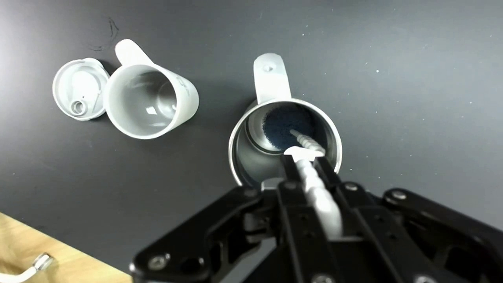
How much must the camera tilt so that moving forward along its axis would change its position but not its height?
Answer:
Around 80°.
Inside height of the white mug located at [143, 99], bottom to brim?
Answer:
Around 12.2 cm.
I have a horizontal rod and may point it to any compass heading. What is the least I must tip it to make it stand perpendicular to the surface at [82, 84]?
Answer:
Around 88°.
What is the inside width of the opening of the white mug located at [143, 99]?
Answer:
Around 7.7 cm.
